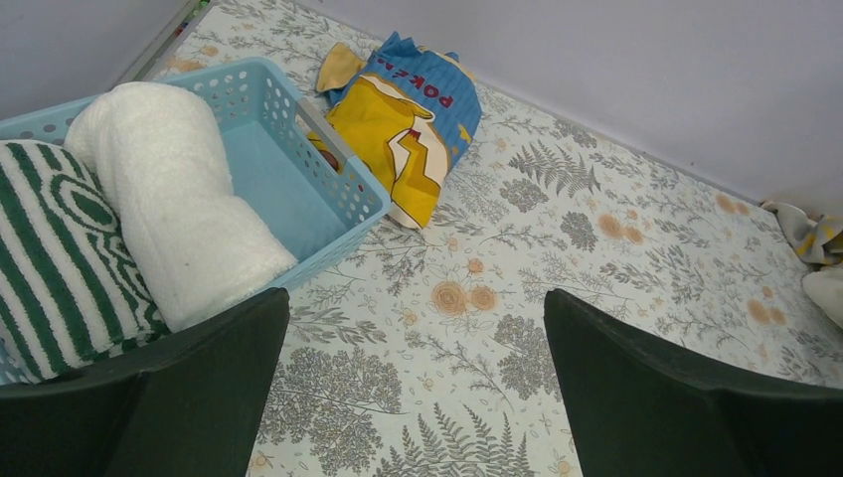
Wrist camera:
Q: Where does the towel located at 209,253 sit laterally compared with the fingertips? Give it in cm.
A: 14.7 cm to the left
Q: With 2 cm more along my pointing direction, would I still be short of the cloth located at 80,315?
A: yes
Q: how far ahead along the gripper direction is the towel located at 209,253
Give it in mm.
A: around 104 mm
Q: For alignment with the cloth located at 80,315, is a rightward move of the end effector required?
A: no
